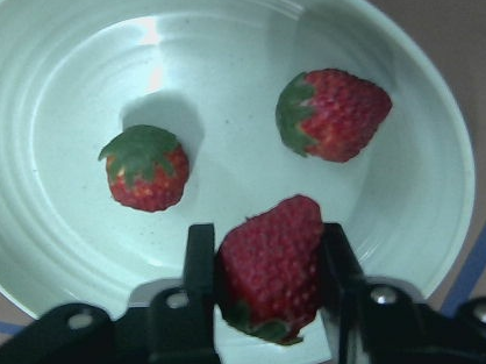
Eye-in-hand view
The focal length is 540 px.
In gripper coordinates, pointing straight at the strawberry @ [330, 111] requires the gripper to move up.
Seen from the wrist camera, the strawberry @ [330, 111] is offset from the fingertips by 0.020 m to the right.
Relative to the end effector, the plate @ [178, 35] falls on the left.
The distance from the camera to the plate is 0.184 m.
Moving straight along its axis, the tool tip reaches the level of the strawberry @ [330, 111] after 0.019 m.
